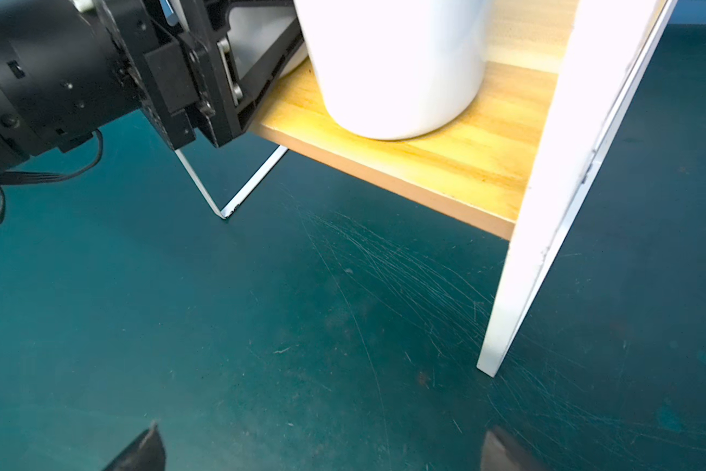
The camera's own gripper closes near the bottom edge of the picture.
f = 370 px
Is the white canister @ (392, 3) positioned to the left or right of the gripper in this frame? Right.
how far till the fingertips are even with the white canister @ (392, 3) About 0.079 metres.
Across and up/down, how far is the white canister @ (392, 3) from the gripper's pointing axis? 0.025 metres right / 0.103 metres up.
